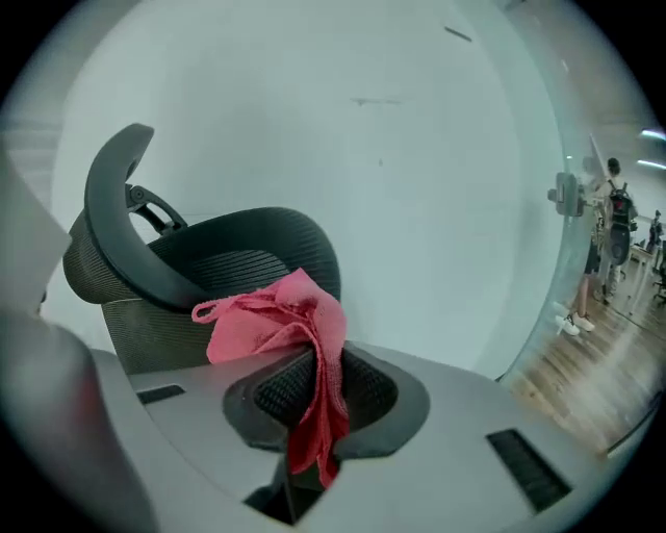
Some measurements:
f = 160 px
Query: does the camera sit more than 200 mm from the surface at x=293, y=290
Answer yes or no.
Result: No.
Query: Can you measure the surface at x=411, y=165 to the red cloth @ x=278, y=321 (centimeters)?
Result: Somewhere around 26.8 cm.
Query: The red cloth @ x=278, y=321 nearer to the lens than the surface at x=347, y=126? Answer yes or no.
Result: Yes.
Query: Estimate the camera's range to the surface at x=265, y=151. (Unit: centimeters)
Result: I'd estimate 18.8 cm.
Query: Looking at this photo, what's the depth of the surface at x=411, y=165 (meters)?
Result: Maybe 0.203 m.
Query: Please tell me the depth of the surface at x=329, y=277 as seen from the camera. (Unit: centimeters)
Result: Its depth is about 12.2 cm.
